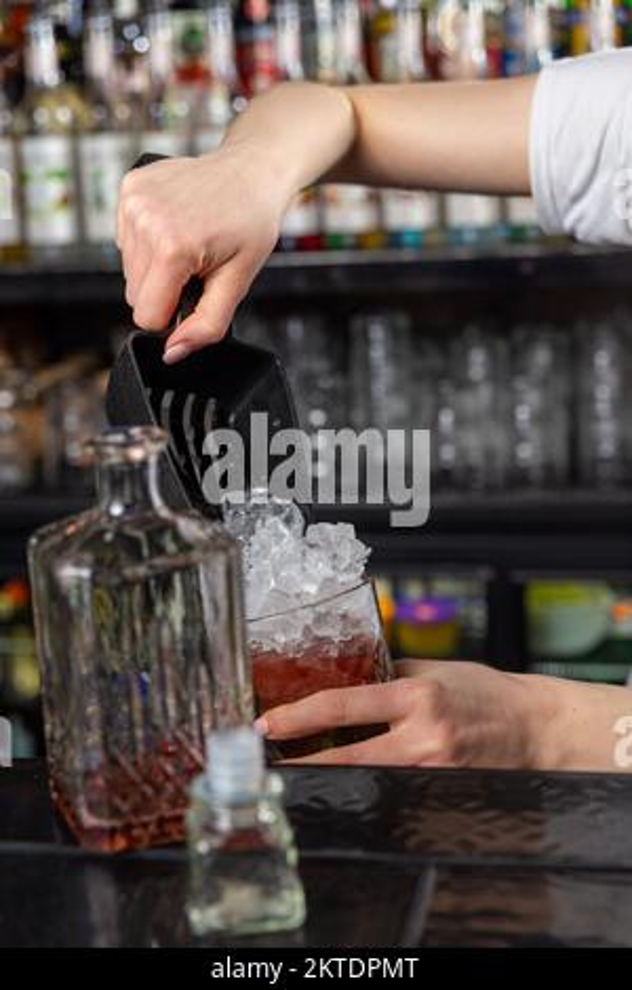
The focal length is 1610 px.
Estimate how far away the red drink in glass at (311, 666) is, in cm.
99.4
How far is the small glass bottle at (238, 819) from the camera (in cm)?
70.4
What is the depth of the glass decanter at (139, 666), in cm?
82.0
